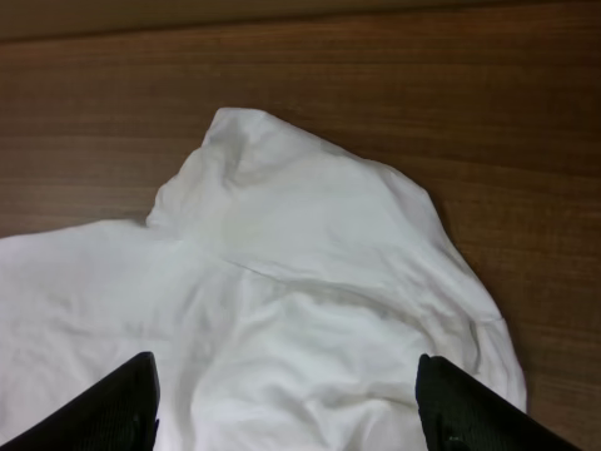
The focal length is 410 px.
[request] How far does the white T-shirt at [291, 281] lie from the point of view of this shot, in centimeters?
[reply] 27.3 cm
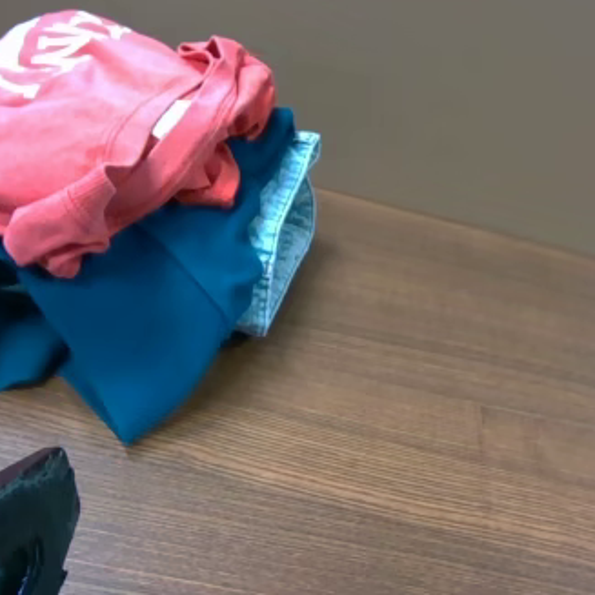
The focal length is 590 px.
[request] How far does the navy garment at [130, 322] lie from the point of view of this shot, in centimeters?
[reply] 29.4 cm
